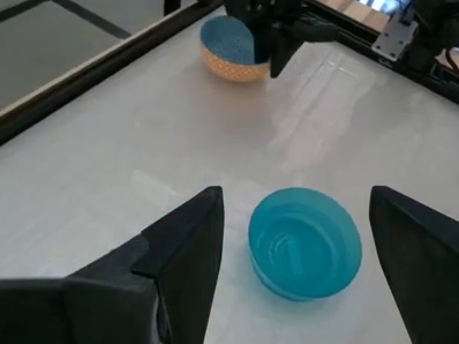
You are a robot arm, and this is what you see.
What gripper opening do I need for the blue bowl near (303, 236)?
11.7 centimeters
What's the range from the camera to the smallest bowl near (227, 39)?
56.4 centimeters
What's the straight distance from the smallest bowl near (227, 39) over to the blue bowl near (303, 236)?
31.1 centimeters
